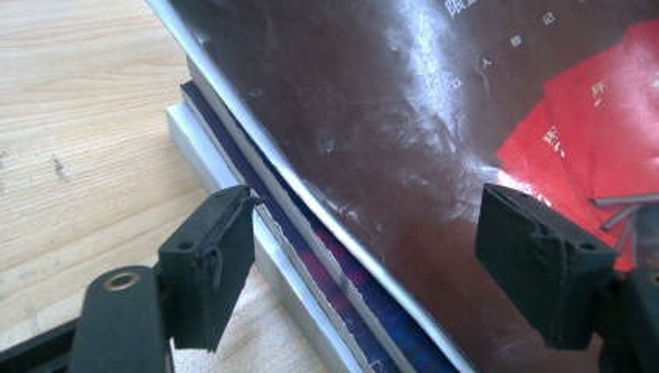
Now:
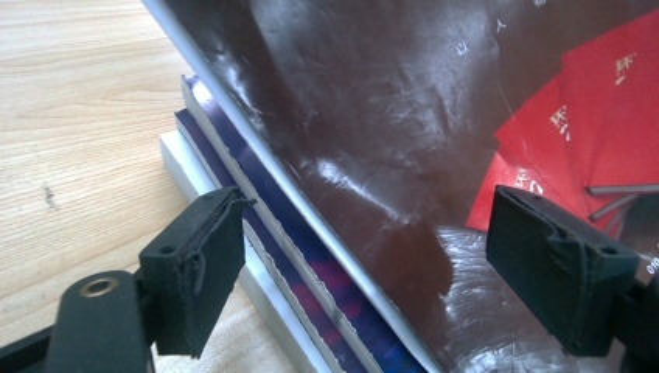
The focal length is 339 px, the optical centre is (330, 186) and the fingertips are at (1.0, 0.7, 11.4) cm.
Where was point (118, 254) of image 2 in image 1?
[128, 224]
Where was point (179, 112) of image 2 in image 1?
[185, 84]
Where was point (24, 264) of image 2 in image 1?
[37, 233]
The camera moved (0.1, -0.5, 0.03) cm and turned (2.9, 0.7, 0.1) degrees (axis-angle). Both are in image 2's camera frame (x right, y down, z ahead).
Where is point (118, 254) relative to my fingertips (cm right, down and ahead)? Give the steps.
Match in image 1: (128, 224)
Lens distortion: small
Without the rotation = (128, 224) rotated by (-2.9, -0.7, -0.1) degrees = (121, 242)
Parallax in y = 242 - 254 = -12 px
Pixels from centre = 242 - 186 = 56 px
Depth = (focal length · move down - pixels from centre · move ahead) / parallax = (339 · (-0.5) - 56 · 0.03) / (-12) = (-169.5 - 1.68) / (-12) = -171.18 / (-12) = 14.3 cm
Right of the camera = (x - centre x) · depth / focal length = (118 - 330) · 14.3 / 339 = -8.9 cm
Down from the camera = (y - centre y) · depth / focal length = (254 - 186) · 14.3 / 339 = 2.9 cm
Offset = (right, down, depth) - fingertips = (-8.9, 2.9, 14.3) - (1.0, 0.7, 11.4) = (-9.9, 2.2, 2.9) cm
Between the fingers? no
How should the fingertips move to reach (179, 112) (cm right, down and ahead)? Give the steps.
Match in image 1: (185, 84)
Lens distortion: small
Without the rotation = (185, 84) rotated by (-2.9, -0.7, -0.1) degrees = (182, 102)
Parallax in y = 102 - 112 = -10 px
Pixels from centre = 102 - 186 = -84 px
Depth = (focal length · move down - pixels from centre · move ahead) / parallax = (339 · (-0.5) - (-84) · 0.03) / (-10) = (-169.5 - (-2.52)) / (-10) = -166.98 / (-10) = 16.7 cm
Right of the camera = (x - centre x) · depth / focal length = (179 - 330) · 16.7 / 339 = -7.4 cm
Down from the camera = (y - centre y) · depth / focal length = (112 - 186) · 16.7 / 339 = -3.6 cm
Offset = (right, down, depth) - fingertips = (-7.4, -3.6, 16.7) - (1.0, 0.7, 11.4) = (-8.4, -4.3, 5.3) cm
Between the fingers? no
